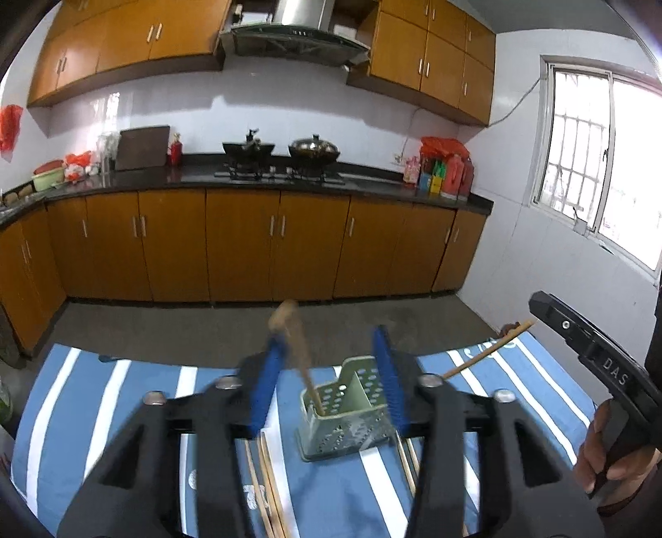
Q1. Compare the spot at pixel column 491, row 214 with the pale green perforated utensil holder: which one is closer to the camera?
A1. the pale green perforated utensil holder

